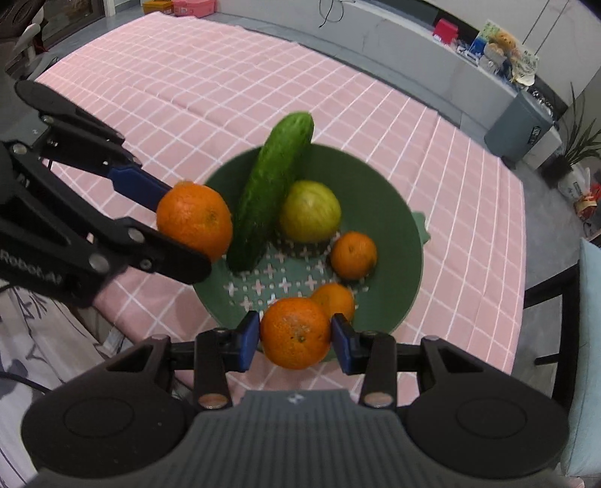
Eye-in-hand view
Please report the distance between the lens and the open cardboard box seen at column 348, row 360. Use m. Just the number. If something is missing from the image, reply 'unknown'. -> unknown
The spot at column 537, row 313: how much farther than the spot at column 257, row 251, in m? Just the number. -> 0.611
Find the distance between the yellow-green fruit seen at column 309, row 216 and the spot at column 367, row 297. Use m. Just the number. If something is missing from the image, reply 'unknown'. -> 0.097
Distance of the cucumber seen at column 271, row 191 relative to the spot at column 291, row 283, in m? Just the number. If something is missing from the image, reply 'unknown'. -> 0.098
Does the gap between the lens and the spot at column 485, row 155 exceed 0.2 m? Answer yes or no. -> yes
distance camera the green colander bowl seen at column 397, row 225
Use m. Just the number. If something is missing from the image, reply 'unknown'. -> 0.251
